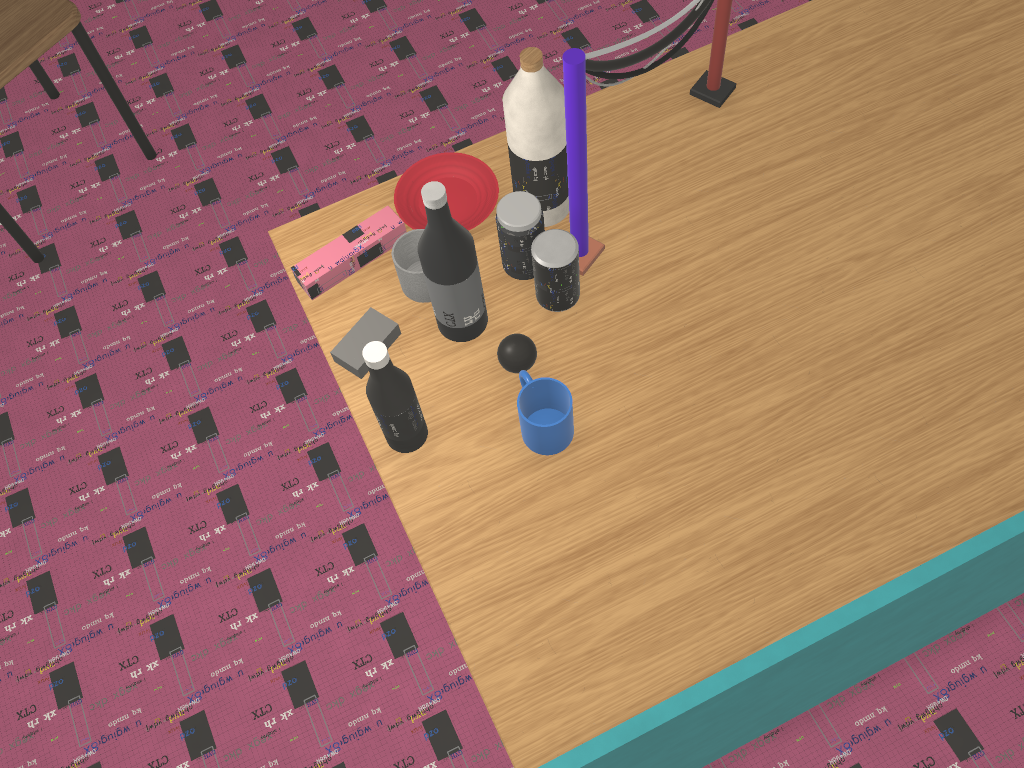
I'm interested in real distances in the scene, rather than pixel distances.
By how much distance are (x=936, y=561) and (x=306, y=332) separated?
151.6 cm

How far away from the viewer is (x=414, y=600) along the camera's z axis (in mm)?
1970

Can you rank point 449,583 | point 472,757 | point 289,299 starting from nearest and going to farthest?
point 449,583, point 472,757, point 289,299

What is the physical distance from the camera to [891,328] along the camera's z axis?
1.441 meters

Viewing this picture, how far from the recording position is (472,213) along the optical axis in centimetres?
158.8

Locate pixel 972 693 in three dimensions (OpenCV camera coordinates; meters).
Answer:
(0.825, 0.554, 1.811)

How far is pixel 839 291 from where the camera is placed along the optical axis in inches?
58.11

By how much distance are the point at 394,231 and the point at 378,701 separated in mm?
894

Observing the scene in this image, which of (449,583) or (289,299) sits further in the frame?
(289,299)

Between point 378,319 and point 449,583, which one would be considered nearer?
point 449,583

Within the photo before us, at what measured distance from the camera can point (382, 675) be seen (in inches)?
75.07

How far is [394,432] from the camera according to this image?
1.348 m

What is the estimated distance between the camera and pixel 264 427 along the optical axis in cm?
217.6

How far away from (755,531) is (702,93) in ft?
2.458

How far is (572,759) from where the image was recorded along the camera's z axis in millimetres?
1067

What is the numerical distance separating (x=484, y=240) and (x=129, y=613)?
1.076 m

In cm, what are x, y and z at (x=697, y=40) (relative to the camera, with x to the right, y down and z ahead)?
(47.9, -88.7, 261.2)
